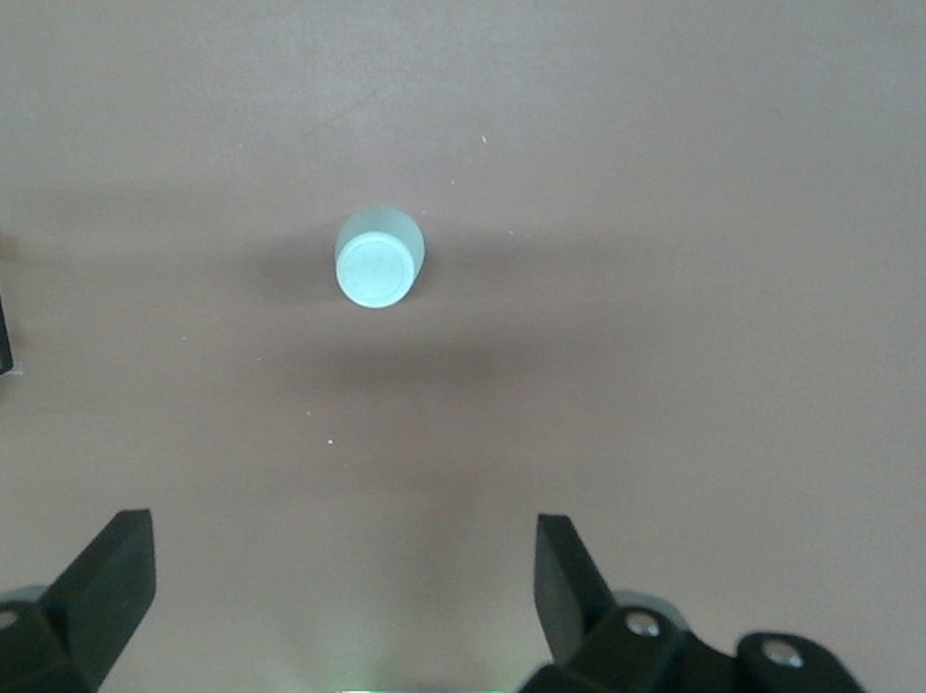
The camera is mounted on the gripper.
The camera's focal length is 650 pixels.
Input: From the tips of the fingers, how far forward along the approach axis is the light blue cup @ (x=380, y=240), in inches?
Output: 12.0 in
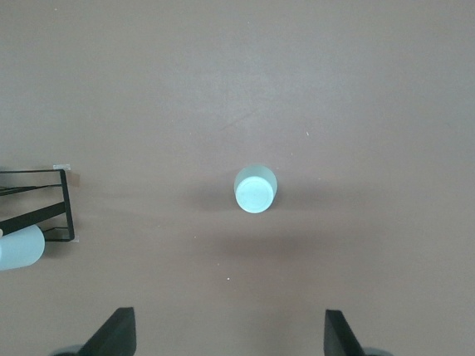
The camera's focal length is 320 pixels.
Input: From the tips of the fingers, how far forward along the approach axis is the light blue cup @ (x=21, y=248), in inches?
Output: 11.9 in
